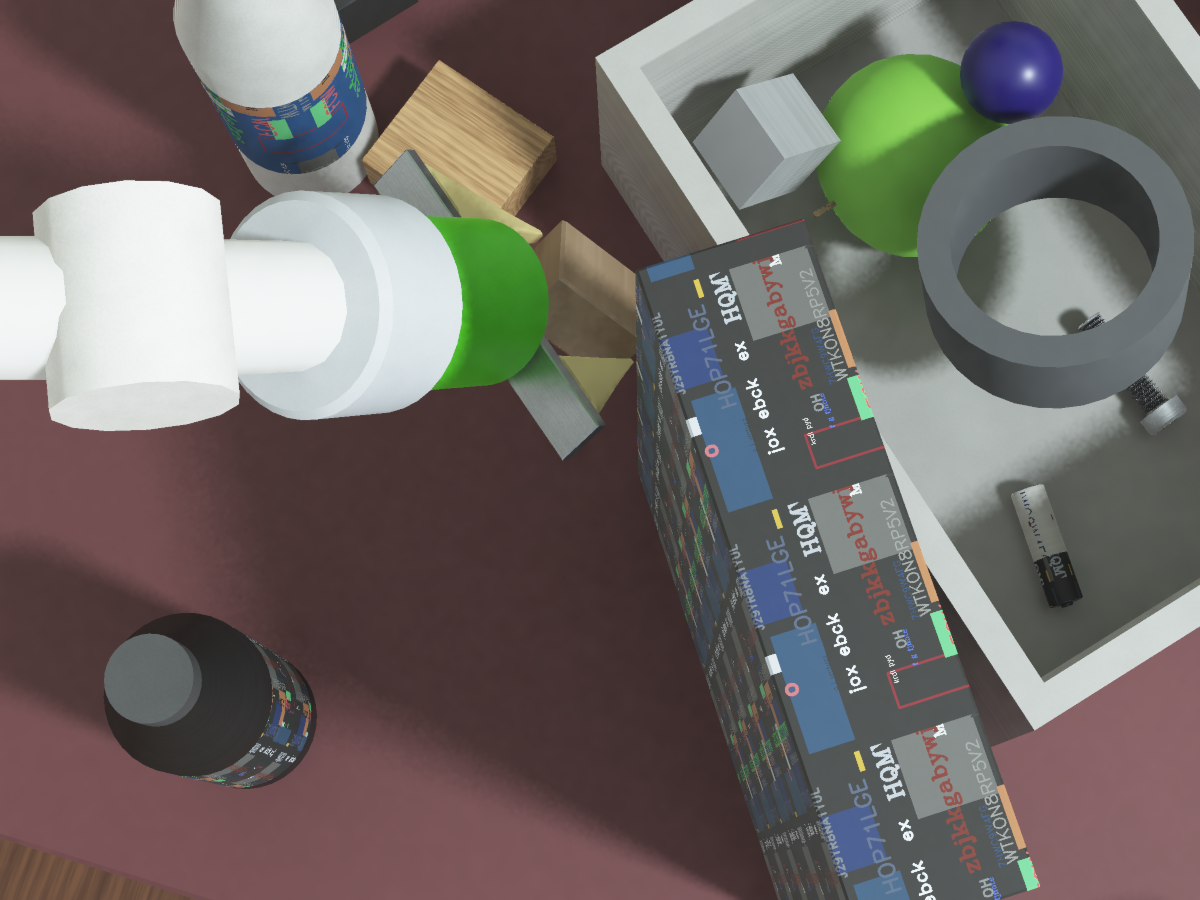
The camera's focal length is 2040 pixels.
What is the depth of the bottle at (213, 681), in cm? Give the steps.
True size ≈ 5.6 cm
Edge pixels: (192, 778), (227, 624)
Size in the image = √((227 - 192)² + (778 - 624)²) = 158 px
Depth = focal length × true size / size in the image = 2040 × 5.6 / 158 = 72.3 cm
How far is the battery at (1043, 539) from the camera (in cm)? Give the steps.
True size ≈ 5.1 cm
Edge pixels: (1026, 488), (1067, 606)
Size in the image = √((1067 - 1026)² + (606 - 488)²) = 125 px
Depth = focal length × true size / size in the image = 2040 × 5.1 / 125 = 83.2 cm
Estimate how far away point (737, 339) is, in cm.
57.7
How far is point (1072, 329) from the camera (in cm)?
87.7
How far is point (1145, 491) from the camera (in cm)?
86.2
